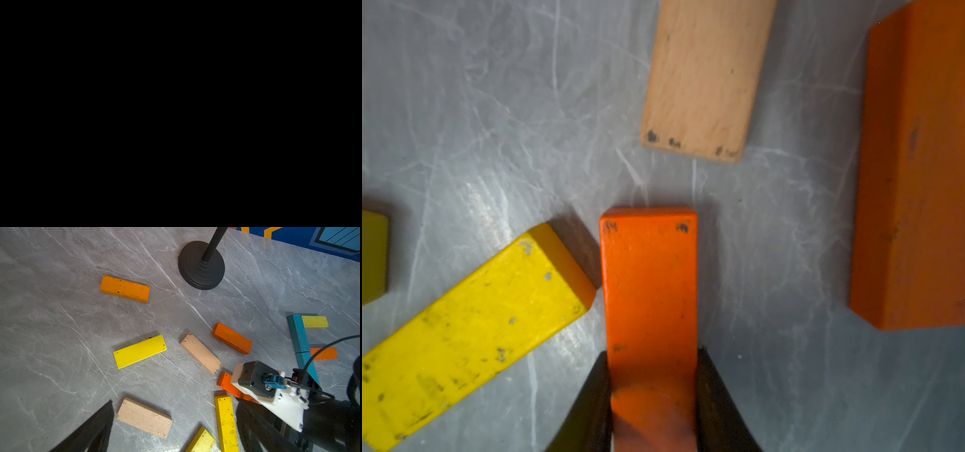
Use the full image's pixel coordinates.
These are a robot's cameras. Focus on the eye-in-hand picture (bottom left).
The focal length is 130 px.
Measured sideways from the fingers, the position of the tan block @ (144,418) is 2.0 inches left.
Seen from the wrist camera, the yellow bar @ (314,322) is offset from the fingertips by 14.5 inches right.
Looking down the gripper's axis, the fingertips are behind the yellow bar @ (314,322) by 10.0 inches.
In the pointing direction, the distance still to close between the jaws and the tan block @ (144,418) is 2.6 inches.
Aiming the end effector at the tan block @ (144,418) requires, in the camera image, a move down.
